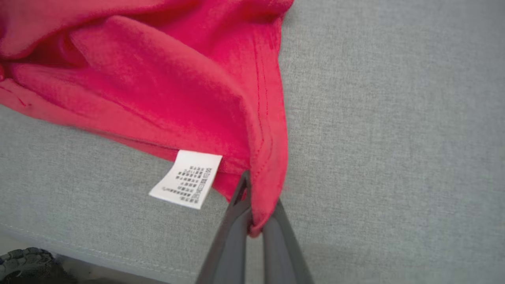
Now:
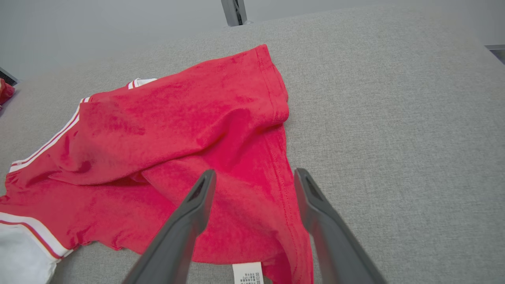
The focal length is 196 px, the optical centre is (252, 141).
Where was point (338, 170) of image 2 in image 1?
[343, 107]
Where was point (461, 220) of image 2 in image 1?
[466, 195]
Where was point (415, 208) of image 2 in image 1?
[421, 170]
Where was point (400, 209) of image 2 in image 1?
[403, 169]
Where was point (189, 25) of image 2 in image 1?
out of view
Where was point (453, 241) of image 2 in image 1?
[449, 216]
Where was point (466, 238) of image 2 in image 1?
[464, 216]
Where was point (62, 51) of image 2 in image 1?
out of view
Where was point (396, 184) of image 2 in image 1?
[408, 139]
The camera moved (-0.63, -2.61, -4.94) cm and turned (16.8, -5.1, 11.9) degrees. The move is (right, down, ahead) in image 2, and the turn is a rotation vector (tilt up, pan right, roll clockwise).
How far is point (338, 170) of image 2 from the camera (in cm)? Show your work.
Match in image 1: (343, 107)
Lens distortion: small
Corrected for the turn = (343, 107) rotated by (-16.8, 5.1, -11.9) degrees = (360, 144)
Parallax in y = 144 - 170 = -26 px
Pixels from centre = 144 - 141 = 3 px
Depth = (focal length · move down - pixels from centre · move ahead) / parallax = (196 · (-2.61) - 3 · (-4.94)) / (-26) = (-511.56 - (-14.82)) / (-26) = -496.74 / (-26) = 19.1 cm
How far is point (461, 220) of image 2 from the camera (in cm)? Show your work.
Match in image 1: (466, 195)
Lens distortion: too large to triangulate
Estimated depth ≈ 15.1 cm
